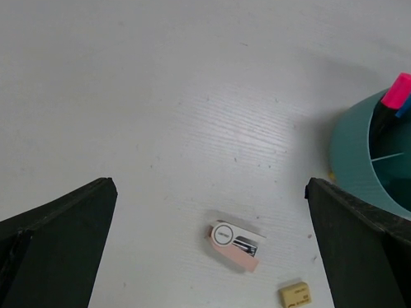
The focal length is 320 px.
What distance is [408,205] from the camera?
1.168ft

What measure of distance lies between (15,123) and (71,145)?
0.060 m

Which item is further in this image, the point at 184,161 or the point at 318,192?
the point at 184,161

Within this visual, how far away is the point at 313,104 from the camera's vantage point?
410mm

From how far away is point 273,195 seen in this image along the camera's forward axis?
0.384 meters

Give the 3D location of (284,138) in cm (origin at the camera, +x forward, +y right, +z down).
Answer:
(39.7, 9.8, -1.9)

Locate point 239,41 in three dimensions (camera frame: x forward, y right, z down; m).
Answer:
(0.403, 0.043, -0.142)

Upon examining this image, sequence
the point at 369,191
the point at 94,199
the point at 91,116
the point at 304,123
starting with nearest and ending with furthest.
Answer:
the point at 94,199 < the point at 369,191 < the point at 91,116 < the point at 304,123

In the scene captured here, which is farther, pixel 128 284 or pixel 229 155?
pixel 229 155

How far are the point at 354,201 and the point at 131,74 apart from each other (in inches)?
12.55

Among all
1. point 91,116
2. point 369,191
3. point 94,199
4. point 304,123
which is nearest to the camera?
point 94,199

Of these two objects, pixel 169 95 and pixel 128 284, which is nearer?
pixel 128 284

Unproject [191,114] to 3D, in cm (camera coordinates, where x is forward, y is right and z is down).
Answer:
(38.0, -1.6, -4.7)

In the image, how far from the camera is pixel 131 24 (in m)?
0.381

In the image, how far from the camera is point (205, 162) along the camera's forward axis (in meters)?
0.375

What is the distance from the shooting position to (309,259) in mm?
382

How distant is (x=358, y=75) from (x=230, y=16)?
7.56 inches

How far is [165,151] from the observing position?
1.210 feet

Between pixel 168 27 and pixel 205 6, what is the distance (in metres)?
0.058

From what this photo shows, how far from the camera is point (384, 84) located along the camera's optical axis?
43.5 centimetres

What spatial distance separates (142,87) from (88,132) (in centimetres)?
7.9

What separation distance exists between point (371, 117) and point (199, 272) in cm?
24.5

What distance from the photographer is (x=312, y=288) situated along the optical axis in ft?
1.242
